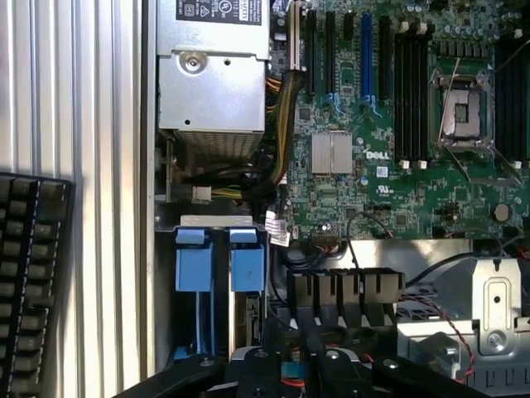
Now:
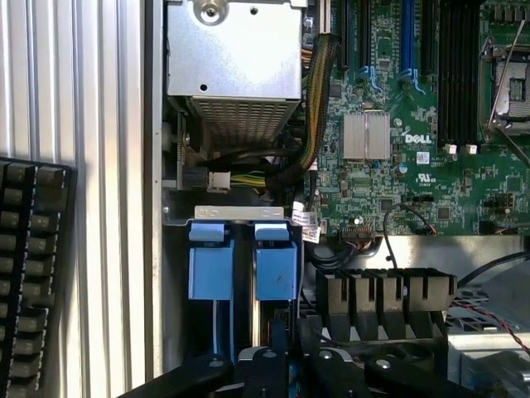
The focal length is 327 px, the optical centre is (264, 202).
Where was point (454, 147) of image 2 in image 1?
[407, 162]
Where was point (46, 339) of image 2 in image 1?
[46, 337]
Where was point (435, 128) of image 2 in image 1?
[392, 146]
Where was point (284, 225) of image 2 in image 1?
[253, 231]
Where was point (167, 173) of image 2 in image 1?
[158, 189]
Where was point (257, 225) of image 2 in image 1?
[231, 231]
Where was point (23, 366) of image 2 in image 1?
[26, 360]
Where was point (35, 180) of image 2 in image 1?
[37, 193]
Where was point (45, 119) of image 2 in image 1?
[46, 138]
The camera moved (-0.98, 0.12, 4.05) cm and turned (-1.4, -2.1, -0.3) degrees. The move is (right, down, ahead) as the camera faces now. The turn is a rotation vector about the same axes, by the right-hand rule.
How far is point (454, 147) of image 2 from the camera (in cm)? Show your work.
Match in image 1: (407, 162)
Lens distortion: small
Corrected for the turn = (407, 162) rotated by (1.4, 2.1, 0.3) degrees = (422, 154)
Disparity in x = 422 - 454 = -32 px
Pixels from centre = 422 - 264 = 158 px
Depth = (focal length * move right - pixels from centre * move ahead) / disparity = (327 * (-0.98) - 158 * 4.05) / (-32) = (-320.46 - 639.9) / (-32) = -960.36 / (-32) = 30.0 cm
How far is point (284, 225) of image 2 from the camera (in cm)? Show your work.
Match in image 1: (253, 231)
Lens distortion: small
Corrected for the turn = (253, 231) rotated by (1.4, 2.1, 0.3) degrees = (265, 223)
Disparity in x = 265 - 284 = -19 px
Pixels from centre = 265 - 264 = 1 px
Depth = (focal length * move right - pixels from centre * move ahead) / disparity = (327 * (-0.98) - 1 * 4.05) / (-19) = (-320.46 - 4.05) / (-19) = -324.51 / (-19) = 17.1 cm
